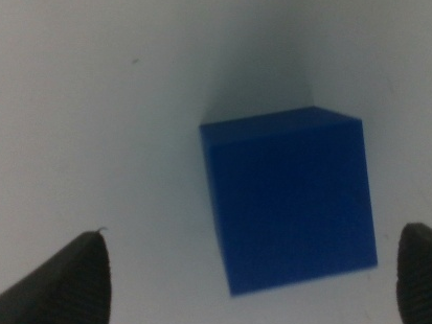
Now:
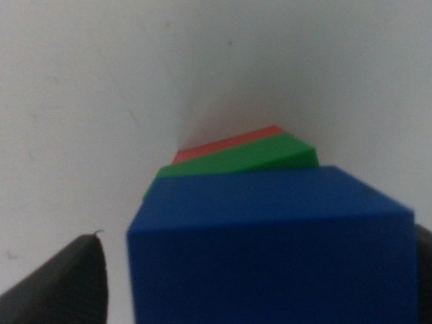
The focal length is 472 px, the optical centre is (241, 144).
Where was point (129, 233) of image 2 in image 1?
moved
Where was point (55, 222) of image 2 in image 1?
out of view
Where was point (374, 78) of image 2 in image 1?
out of view
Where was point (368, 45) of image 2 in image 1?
out of view
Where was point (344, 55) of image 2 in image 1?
out of view
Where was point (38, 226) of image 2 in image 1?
out of view
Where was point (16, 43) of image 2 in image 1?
hidden
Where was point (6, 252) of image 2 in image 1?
out of view
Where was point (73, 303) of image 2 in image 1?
on the gripper
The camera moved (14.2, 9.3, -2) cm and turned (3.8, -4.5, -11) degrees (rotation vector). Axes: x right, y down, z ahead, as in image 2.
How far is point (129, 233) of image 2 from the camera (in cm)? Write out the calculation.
Same point in image 1: it moved, so can't triangulate
Depth: about 10.7 cm
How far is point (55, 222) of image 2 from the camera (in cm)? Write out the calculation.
Same point in image 1: out of view, so can't triangulate
Depth: about 23.1 cm
